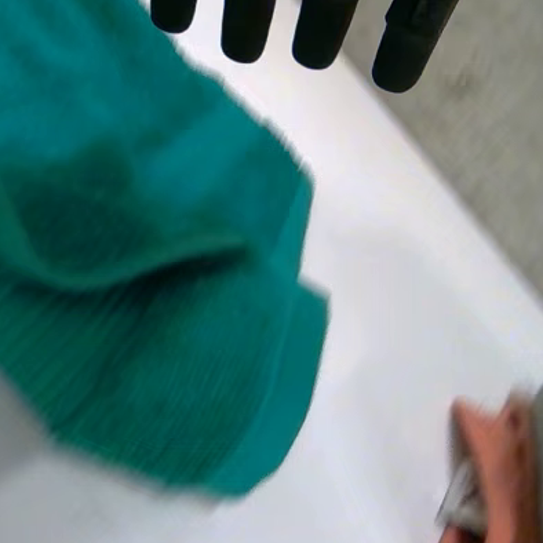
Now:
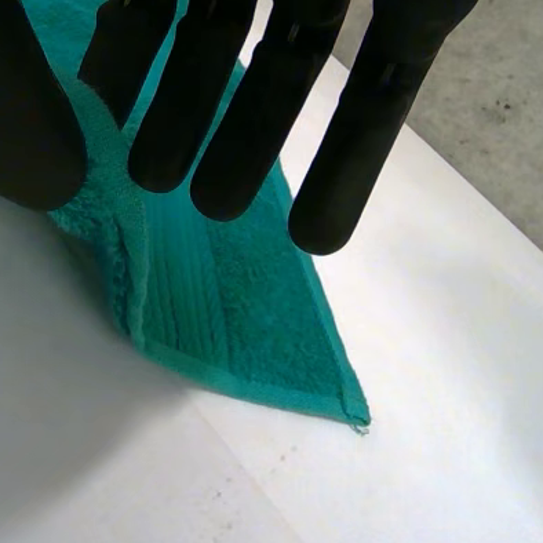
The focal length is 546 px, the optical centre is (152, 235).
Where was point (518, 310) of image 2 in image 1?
[421, 279]
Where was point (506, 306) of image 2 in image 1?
[408, 273]
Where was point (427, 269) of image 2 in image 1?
[328, 228]
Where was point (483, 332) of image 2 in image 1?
[366, 293]
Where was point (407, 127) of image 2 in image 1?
[371, 92]
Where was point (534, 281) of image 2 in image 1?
[455, 255]
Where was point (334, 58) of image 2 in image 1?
hidden
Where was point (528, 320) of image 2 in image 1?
[428, 289]
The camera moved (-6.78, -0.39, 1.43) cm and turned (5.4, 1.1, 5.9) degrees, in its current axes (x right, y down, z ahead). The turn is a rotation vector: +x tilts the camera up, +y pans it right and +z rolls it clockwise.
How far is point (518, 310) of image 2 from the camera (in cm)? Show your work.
Match in image 1: (421, 279)
Lens distortion: too large to triangulate
Estimated depth ~ 39.1 cm
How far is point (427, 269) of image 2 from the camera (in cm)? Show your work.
Match in image 1: (328, 228)
Lens distortion: small
Without the rotation = (328, 228) rotated by (-5.4, -1.1, -5.9) degrees = (318, 262)
Parallax in x = 318 - 427 = -109 px
Pixels from centre = 318 - 152 = 166 px
Depth = (focal length * move right - pixels from centre * move ahead) / parallax = (546 * (-6.78) - 166 * 1.43) / (-109) = (-3701.88 - 237.38) / (-109) = -3939.26 / (-109) = 36.1 cm
